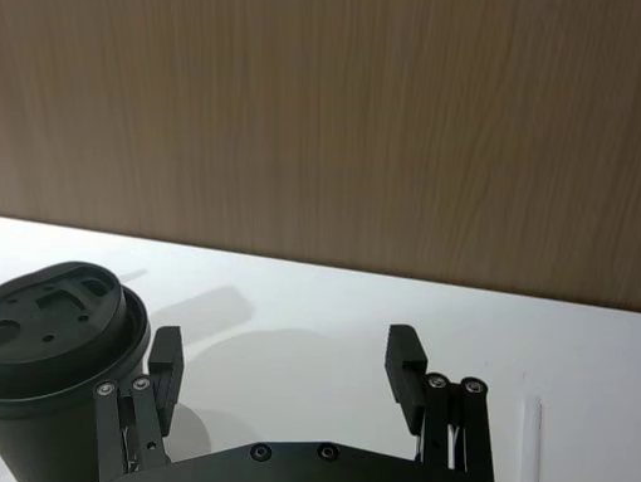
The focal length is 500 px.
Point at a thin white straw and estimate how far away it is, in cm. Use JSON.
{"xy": [528, 466], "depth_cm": 26.4}
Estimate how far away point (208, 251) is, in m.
0.478
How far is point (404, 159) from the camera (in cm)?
38.6
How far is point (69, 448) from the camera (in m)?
0.208
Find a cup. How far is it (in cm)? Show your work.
Pixel: (39, 441)
Edges: (3, 460), (80, 261)
Span in pixels = √((80 - 3)² + (460 - 261)²) = 213 px
Physical span ≈ 9.4 cm
Depth = focal length × physical span / span in pixels = 500 × 9.4 / 213 = 22.1 cm
